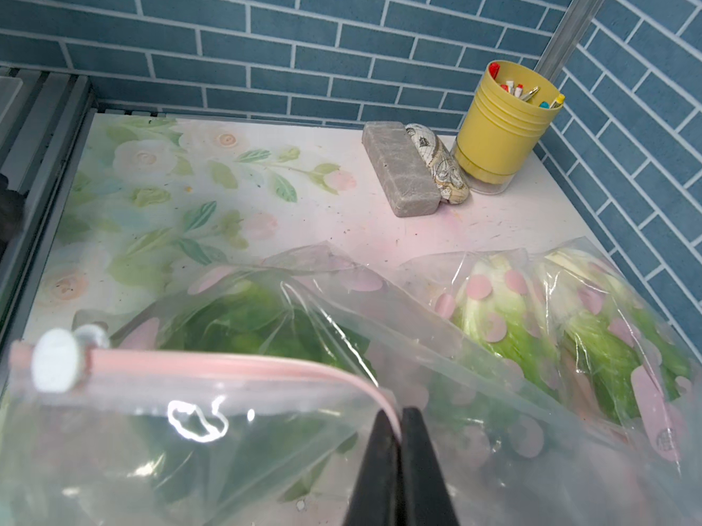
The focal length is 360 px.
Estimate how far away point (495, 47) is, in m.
0.631
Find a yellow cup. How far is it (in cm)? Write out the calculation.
Location: (504, 128)
Endpoints: (470, 106), (531, 149)
Span in the image = sqrt((531 - 470)^2 + (149 - 106)^2) = 75 px
Physical span: about 10.6 cm
Depth = focal length * physical span / span in the image = 360 * 10.6 / 75 = 50.9 cm
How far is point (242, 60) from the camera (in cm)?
52.8
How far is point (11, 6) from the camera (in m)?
0.414
